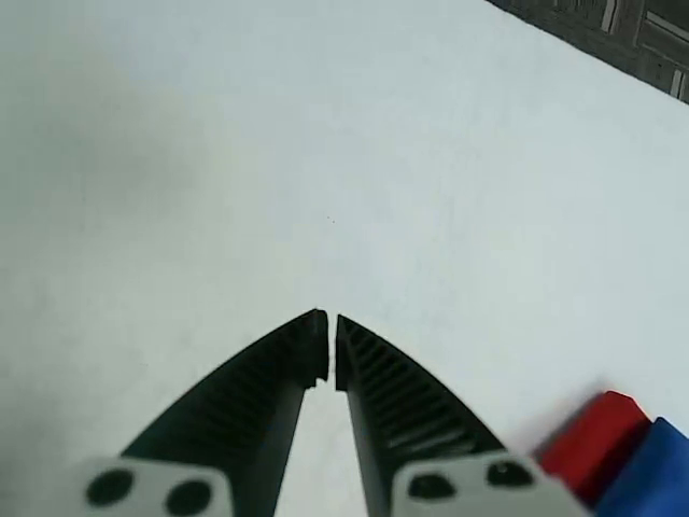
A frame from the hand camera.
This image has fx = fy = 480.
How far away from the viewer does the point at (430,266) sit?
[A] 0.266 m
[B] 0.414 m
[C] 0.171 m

[A] 0.266 m

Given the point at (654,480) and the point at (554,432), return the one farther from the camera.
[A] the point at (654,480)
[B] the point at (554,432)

[B] the point at (554,432)

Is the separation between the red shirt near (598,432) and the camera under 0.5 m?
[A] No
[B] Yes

[B] Yes

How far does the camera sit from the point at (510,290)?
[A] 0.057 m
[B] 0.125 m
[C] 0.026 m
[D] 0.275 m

[D] 0.275 m

